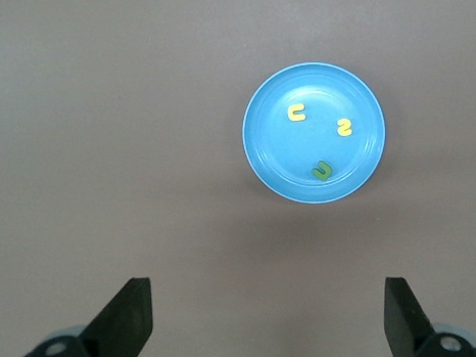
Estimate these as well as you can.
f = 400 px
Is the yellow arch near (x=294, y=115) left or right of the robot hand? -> Right
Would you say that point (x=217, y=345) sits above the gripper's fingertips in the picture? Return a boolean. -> False
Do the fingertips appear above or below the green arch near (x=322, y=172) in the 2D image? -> Below
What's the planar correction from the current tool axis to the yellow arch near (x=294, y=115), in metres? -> Right 0.010 m, then up 0.057 m
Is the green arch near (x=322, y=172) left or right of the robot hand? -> Right
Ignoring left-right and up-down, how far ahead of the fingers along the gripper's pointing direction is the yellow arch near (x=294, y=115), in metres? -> 0.408 m
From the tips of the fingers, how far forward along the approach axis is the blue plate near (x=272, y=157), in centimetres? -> 40.9 cm
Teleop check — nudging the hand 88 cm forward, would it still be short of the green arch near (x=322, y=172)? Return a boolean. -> False
